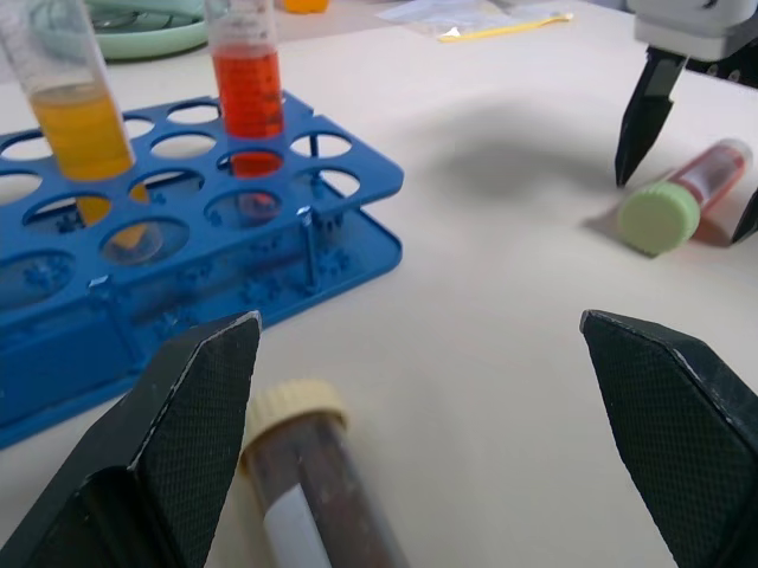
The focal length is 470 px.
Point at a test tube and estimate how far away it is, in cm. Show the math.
Position in the image: (322, 520)
Edge pixels: (262, 507), (355, 470)
Size in pixels = √((355 - 262)² + (507 - 470)²) = 100 px
Actual size ≈ 2.5 cm
Depth = focal length × actual size / size in pixels = 470 × 2.5 / 100 = 11.8 cm
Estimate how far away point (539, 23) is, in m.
0.56
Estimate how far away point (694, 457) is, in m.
0.07
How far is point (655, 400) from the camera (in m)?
0.07
